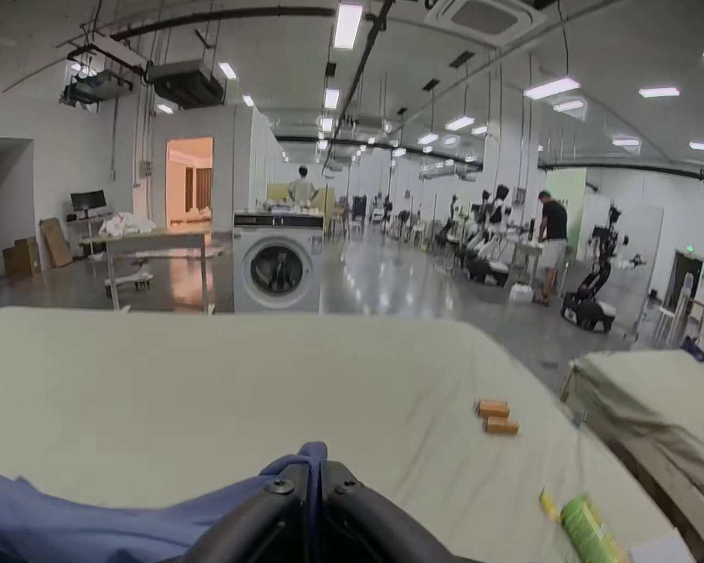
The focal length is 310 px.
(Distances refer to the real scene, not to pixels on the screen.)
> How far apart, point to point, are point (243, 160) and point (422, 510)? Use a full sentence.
The distance of point (243, 160) from point (422, 510) is about 691 centimetres.
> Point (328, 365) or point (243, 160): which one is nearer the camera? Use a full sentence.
Comparing point (328, 365) and point (243, 160), the smaller distance from the camera belongs to point (328, 365).
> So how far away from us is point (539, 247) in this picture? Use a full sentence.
From the viewpoint of this photo, point (539, 247) is 411 centimetres away.
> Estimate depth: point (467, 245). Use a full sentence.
Point (467, 245) sits 547 centimetres from the camera.
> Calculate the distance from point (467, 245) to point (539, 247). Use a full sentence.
The Euclidean distance from point (467, 245) to point (539, 247) measures 152 centimetres.
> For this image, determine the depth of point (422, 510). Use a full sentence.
The range from the camera to point (422, 510) is 32 centimetres.
